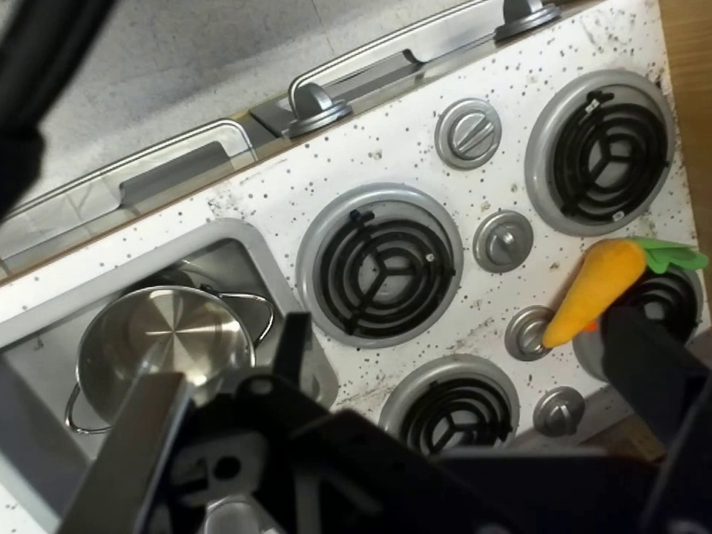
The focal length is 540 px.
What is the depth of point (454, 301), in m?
0.477
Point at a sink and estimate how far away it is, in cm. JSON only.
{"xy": [30, 423], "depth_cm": 45.3}
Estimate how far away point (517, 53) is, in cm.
42.8
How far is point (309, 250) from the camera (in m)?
0.433
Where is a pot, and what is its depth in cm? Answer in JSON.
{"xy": [151, 327], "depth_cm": 45.3}
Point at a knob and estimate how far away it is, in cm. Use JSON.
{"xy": [525, 332], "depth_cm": 50.0}
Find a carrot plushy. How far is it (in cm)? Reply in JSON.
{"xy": [592, 292], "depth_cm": 47.1}
